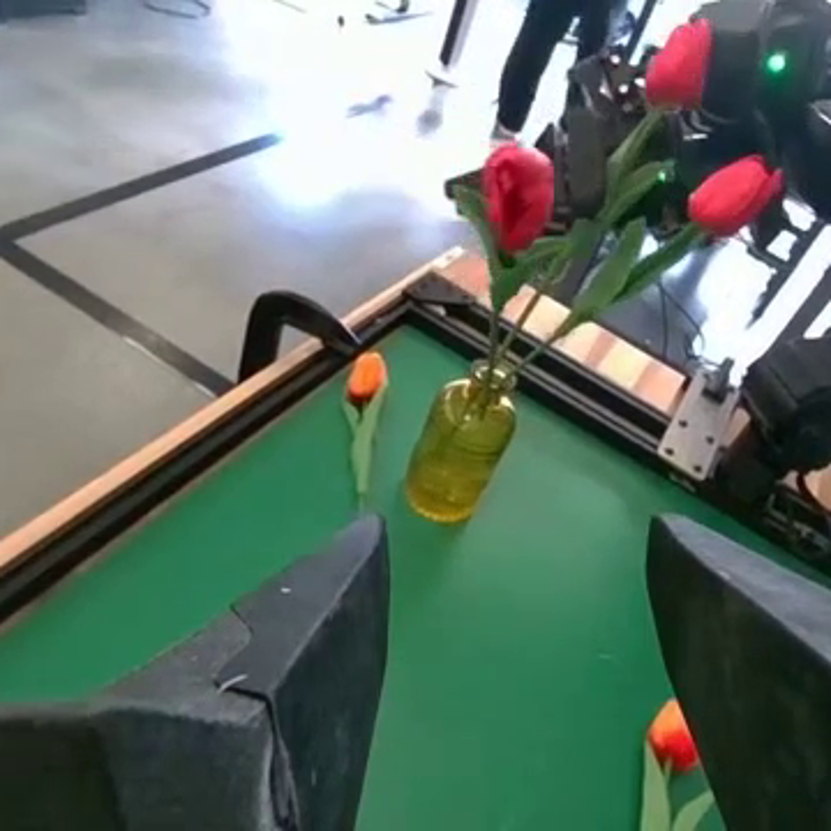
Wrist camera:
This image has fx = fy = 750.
- In the picture from the camera on the wrist, what's the up/down difference between the green leaf located at (x=656, y=785) and the gripper's direction line? Reply in plain English.
- In the gripper frame, the vertical correction needed to align with the green leaf located at (x=656, y=785) is 31.6 cm down.
- left or right to line up w/ the green leaf located at (x=656, y=785)? Reply in plain English.
- The side of the gripper that the green leaf located at (x=656, y=785) is on is the right.
- Is the gripper going to be short of the yellow vase located at (x=467, y=437) even after moving 30 cm in the direction it points? Yes or no?
- yes
- Robot, how far forward along the tool axis is the green leaf located at (x=656, y=785) from your fingertips? Reply in plain English.
- The axial distance from the jaws to the green leaf located at (x=656, y=785) is 26.3 cm.
